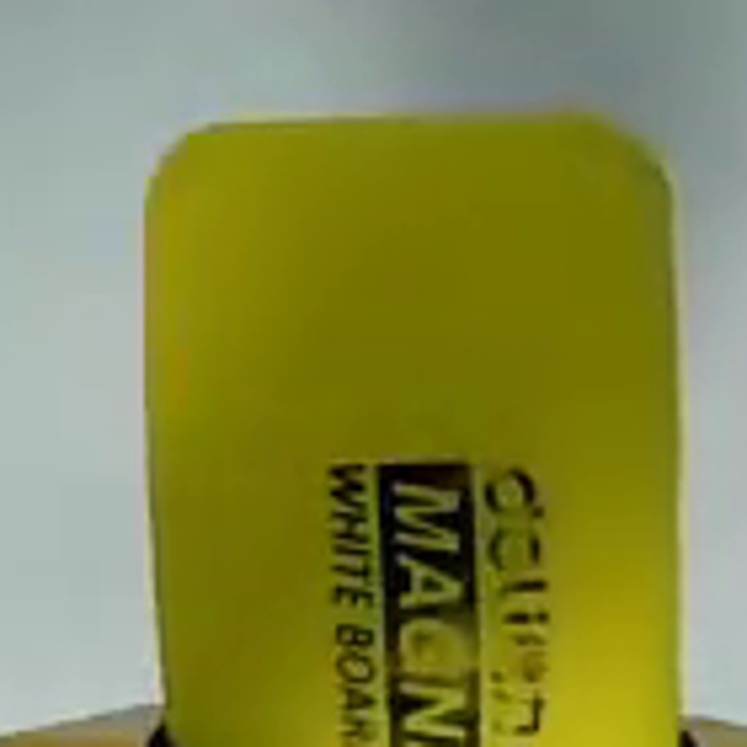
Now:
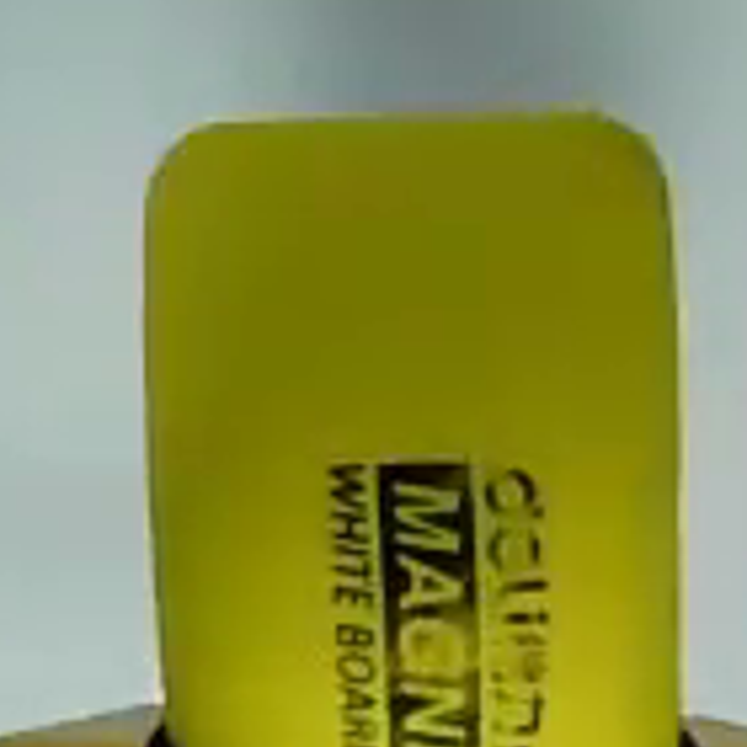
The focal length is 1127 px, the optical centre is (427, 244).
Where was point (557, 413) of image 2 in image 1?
moved
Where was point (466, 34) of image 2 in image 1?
[505, 54]
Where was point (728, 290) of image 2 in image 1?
out of view
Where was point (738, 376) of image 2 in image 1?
out of view
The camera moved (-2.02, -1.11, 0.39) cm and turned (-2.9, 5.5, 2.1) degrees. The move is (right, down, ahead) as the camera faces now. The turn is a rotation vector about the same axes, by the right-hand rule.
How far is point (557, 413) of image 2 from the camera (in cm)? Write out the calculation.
Same point in image 1: it moved, so can't triangulate
Estimated depth: about 9.0 cm
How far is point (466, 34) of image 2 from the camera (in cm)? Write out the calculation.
Same point in image 1: (505, 54)
Lens distortion: small
With the camera's turn undone = (505, 54) rotated by (2.9, -5.5, -2.1) degrees = (389, -6)
Parallax in x = 389 - 466 = -77 px
Pixels from centre = 389 - 427 = -38 px
Depth = (focal length * move right - pixels from centre * move ahead) / parallax = (1127 * (-2.02) - (-38) * 0.39) / (-77) = (-2276.54 - (-14.82)) / (-77) = -2261.72 / (-77) = 29.4 cm
